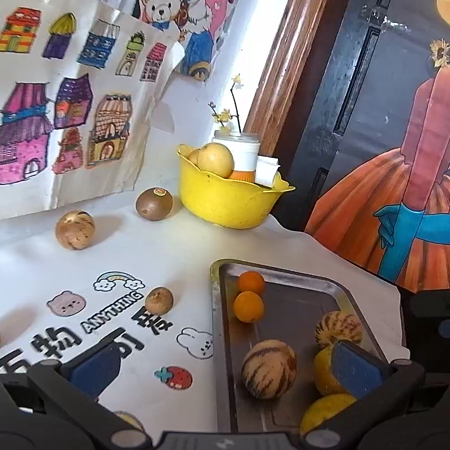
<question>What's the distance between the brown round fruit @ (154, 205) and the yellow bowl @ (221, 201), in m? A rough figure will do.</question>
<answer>0.11 m</answer>
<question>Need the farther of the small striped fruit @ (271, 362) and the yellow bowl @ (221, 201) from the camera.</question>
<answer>It's the yellow bowl.</answer>
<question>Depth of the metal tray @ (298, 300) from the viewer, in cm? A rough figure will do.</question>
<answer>Depth: 43 cm.</answer>
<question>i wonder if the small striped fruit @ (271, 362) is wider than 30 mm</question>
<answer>yes</answer>
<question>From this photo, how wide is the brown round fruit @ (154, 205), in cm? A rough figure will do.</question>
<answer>5 cm, roughly.</answer>
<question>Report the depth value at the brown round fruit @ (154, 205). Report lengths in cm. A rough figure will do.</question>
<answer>Somewhere near 49 cm.</answer>
